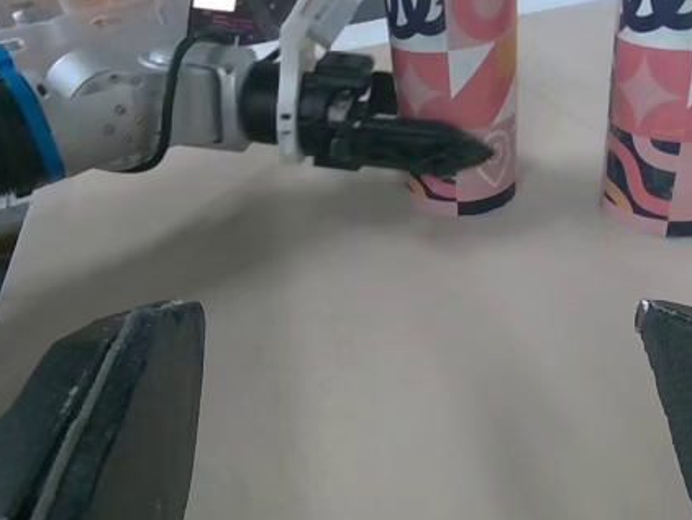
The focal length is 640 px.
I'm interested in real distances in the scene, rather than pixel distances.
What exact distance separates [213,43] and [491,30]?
15.5 centimetres

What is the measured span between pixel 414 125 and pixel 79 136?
17.1cm

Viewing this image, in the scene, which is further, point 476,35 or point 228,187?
point 228,187

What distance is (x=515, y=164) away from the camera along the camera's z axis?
36.5 cm

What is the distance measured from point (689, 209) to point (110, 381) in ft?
1.021

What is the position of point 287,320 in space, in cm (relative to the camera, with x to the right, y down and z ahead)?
(-2.7, 2.8, 29.9)

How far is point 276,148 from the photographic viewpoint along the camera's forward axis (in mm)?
459

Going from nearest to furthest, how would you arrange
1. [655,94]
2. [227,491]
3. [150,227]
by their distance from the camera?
[227,491] → [655,94] → [150,227]

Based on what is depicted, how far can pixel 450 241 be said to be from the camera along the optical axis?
0.336 m

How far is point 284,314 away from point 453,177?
122 millimetres

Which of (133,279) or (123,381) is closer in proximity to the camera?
(123,381)

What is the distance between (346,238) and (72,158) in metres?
0.148

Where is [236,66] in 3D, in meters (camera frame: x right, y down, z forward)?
(-0.061, -0.108, 0.361)

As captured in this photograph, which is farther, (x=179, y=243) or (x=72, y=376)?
(x=179, y=243)

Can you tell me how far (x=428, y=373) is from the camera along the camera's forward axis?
0.259 m

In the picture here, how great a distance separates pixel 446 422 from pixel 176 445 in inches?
6.62

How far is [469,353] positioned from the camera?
26.5 centimetres

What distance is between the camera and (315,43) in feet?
1.128

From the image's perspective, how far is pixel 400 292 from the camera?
1.005 ft

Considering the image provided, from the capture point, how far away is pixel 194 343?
95mm

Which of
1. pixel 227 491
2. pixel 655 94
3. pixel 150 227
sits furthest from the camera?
pixel 150 227

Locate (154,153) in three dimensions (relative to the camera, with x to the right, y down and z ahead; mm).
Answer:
(-107, -59, 361)

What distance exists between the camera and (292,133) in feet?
1.140
